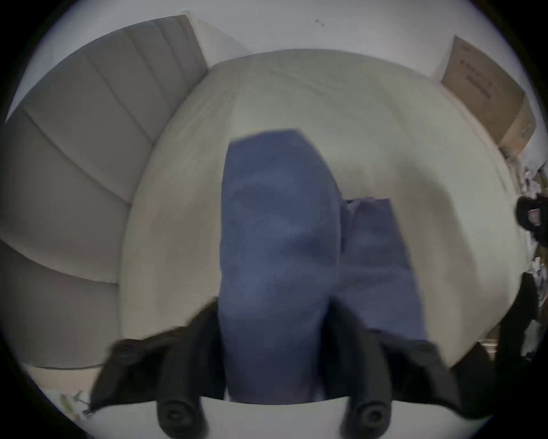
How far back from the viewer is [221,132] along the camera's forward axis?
0.256m

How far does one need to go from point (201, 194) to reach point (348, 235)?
0.196 m

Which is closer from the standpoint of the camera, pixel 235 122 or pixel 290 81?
pixel 235 122

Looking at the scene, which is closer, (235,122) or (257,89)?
(235,122)

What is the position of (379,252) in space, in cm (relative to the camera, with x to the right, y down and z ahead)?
(11.9, 3.6, 15.7)

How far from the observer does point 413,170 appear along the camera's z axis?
0.180m

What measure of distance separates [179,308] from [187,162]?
22.7 cm

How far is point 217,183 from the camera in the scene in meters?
0.214

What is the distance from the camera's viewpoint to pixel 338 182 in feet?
0.618

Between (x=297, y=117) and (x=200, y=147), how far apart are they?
17.7 centimetres

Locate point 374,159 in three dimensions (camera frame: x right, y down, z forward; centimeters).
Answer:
(14.4, -8.7, 19.4)

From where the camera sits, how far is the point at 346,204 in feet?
0.575

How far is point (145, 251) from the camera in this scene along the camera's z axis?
0.657 feet

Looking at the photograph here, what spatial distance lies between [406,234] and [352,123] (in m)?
0.200

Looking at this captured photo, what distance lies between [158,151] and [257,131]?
0.230 meters

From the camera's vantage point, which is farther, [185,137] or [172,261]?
[185,137]

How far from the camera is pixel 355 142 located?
209mm

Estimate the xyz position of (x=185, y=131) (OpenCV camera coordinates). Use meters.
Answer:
(-0.190, -0.191, 0.283)

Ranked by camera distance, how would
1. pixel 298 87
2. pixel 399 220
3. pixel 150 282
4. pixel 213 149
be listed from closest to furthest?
pixel 399 220
pixel 150 282
pixel 213 149
pixel 298 87

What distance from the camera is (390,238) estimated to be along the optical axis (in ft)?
0.514

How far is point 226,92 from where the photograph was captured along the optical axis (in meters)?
0.327

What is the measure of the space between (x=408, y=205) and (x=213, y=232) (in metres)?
0.251

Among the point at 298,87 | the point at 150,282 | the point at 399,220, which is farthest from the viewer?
the point at 298,87
